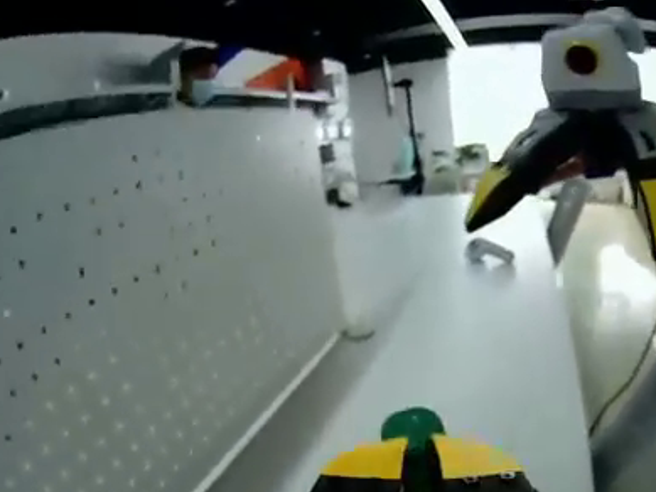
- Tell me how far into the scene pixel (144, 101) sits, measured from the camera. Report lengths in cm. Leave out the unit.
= 234.2
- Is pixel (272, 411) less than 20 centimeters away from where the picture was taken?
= Nope.
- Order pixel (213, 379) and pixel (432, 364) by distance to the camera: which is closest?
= pixel (213, 379)
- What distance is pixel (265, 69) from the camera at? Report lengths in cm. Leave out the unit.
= 382.0
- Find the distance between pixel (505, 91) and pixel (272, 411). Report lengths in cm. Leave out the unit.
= 499.3
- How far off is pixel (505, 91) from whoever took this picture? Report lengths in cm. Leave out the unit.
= 412.5
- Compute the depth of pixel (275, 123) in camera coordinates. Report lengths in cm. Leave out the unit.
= 45.8
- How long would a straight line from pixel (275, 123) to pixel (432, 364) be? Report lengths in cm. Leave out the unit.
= 39.3
